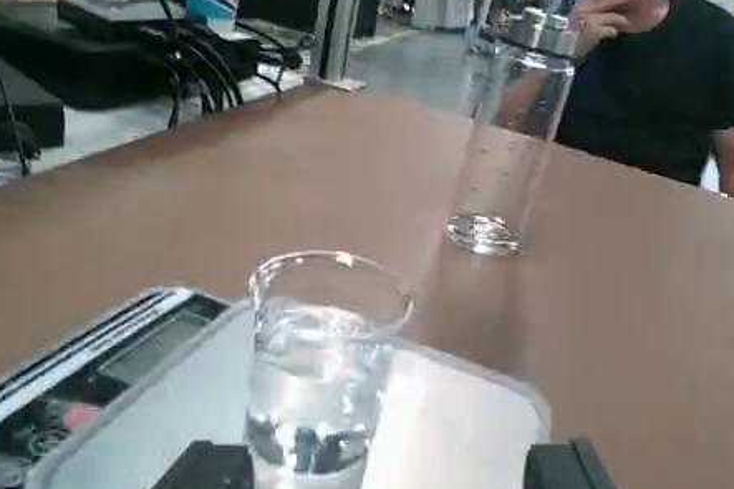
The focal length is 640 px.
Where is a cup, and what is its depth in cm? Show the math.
Location: (299, 342)
Opposite edges: (253, 360), (390, 364)
Size in pixels = √((390 - 253)² + (364 - 360)²) = 137 px
Real size ≈ 4.4 cm
Depth = focal length × real size / size in pixels = 640 × 4.4 / 137 = 20.6 cm
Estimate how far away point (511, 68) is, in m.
0.432
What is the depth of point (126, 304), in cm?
29.8
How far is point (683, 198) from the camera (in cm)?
74.1
